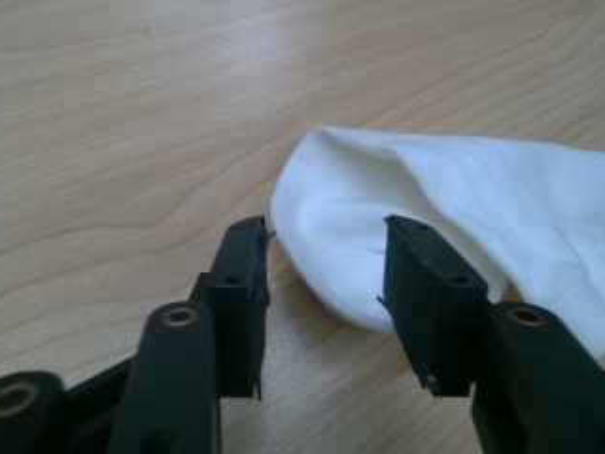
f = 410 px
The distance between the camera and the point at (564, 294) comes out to 9.8 centimetres.
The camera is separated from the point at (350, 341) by 11.7 centimetres.
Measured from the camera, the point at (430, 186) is 10.7 centimetres away.
